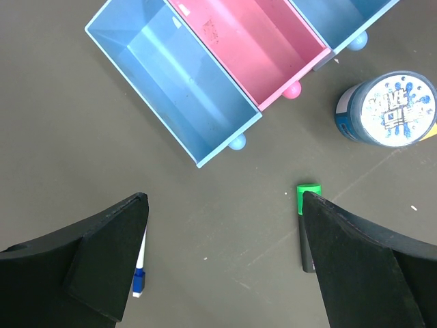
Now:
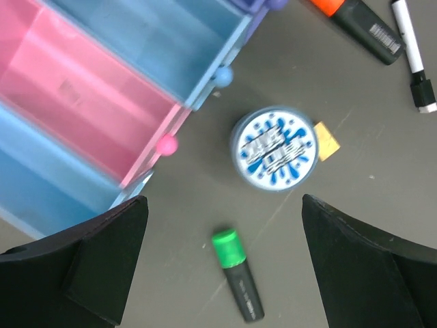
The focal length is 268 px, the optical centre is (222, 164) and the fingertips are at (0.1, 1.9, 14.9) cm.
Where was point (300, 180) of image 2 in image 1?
[412, 141]
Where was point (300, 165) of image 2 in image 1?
[415, 127]
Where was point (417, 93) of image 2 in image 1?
out of view
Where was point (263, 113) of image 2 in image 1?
[395, 75]
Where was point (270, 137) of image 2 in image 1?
[396, 97]
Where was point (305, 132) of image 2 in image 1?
[429, 99]
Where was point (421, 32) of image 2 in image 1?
out of view
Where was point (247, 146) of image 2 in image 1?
[373, 101]
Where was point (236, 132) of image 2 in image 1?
[357, 92]
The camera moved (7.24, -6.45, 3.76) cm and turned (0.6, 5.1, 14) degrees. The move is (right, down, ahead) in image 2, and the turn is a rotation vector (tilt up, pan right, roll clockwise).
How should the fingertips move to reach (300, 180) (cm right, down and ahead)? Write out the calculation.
In image 1: (412, 141)
Lens distortion: small
With the camera's turn undone = (412, 141) rotated by (-0.6, -5.1, -14) degrees = (368, 105)
Disparity in y = 105 − 180 = -75 px
Pixels from centre = 105 − 164 = -59 px
Depth = (focal length × move down − pixels from centre × move ahead) ÷ disparity = (268 × (-6.45) − (-59) × 3.76) ÷ (-75) = (-1728.6 − (-221.84)) ÷ (-75) = -1506.76 ÷ (-75) = 20.1 cm
Right of the camera = (x − centre x) × depth ÷ focal length = (300 − 222) × 20.1 ÷ 268 = 5.9 cm
Down from the camera = (y − centre y) × depth ÷ focal length = (180 − 164) × 20.1 ÷ 268 = 1.2 cm
Offset = (right, down, depth) − fingertips = (5.9, 1.2, 20.1) − (0.1, 1.9, 14.9) = (5.8, -0.7, 5.2) cm
Would the fingertips close on that exact spot? no
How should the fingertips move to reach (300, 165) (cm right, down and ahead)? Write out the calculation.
In image 1: (415, 127)
Lens distortion: small
With the camera's turn undone = (415, 127) rotated by (-0.6, -5.1, -14) degrees = (368, 92)
Disparity in y = 92 − 165 = -73 px
Pixels from centre = 92 − 164 = -72 px
Depth = (focal length × move down − pixels from centre × move ahead) ÷ disparity = (268 × (-6.45) − (-72) × 3.76) ÷ (-73) = (-1728.6 − (-270.72)) ÷ (-73) = -1457.88 ÷ (-73) = 20.0 cm
Right of the camera = (x − centre x) × depth ÷ focal length = (300 − 222) × 20.0 ÷ 268 = 5.8 cm
Down from the camera = (y − centre y) × depth ÷ focal length = (165 − 164) × 20.0 ÷ 268 = 0.1 cm
Offset = (right, down, depth) − fingertips = (5.8, 0.1, 20.0) − (0.1, 1.9, 14.9) = (5.7, -1.8, 5.1) cm
Would the fingertips close on that exact spot? no
